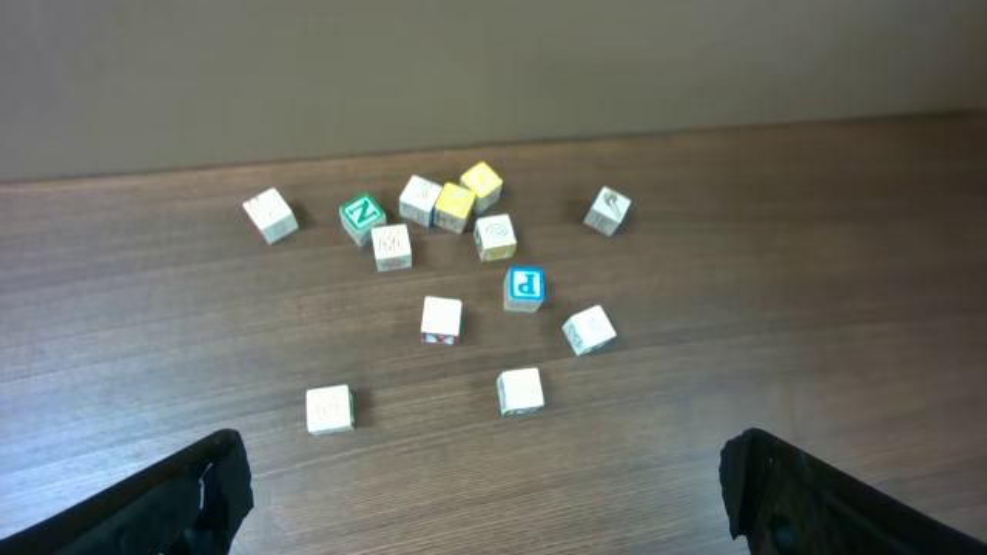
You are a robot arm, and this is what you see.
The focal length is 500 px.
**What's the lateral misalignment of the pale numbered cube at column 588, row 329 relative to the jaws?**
That's 0.079 m right.

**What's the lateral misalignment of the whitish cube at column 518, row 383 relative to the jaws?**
That's 0.020 m right.

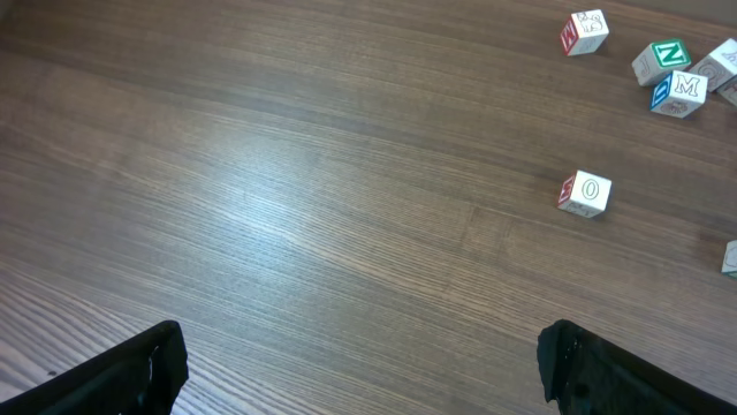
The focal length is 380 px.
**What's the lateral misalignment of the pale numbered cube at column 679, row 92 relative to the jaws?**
That's 0.293 m right.

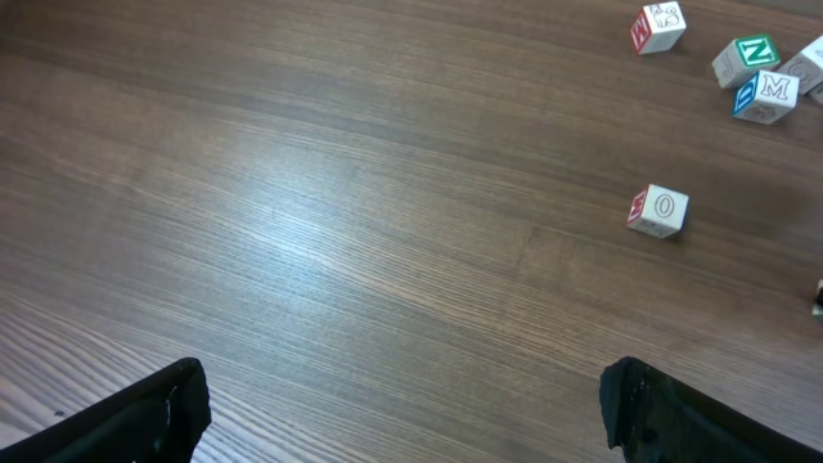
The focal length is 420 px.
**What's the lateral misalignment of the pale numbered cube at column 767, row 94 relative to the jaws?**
That's 0.303 m right.

